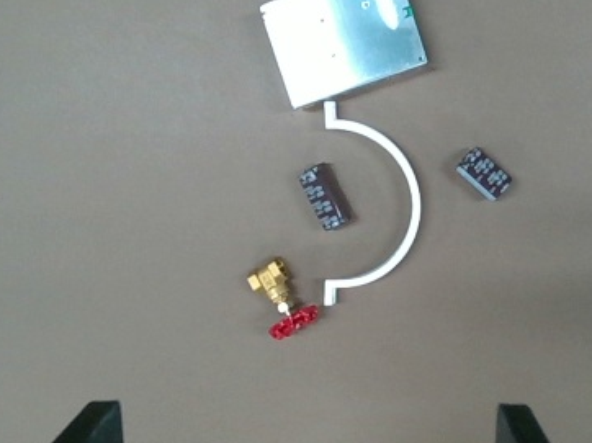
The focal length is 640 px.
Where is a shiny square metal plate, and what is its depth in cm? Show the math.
Position in the image: (345, 33)
Edges: (276, 57), (411, 10)
Size in the image = √((411 - 276)² + (57 - 10)²) = 143 px
Real size ≈ 12.9 cm
Depth = focal length × real size / size in the image = 640 × 12.9 / 143 = 57.7 cm
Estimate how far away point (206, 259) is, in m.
0.652
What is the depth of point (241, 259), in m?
0.648
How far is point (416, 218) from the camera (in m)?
0.609
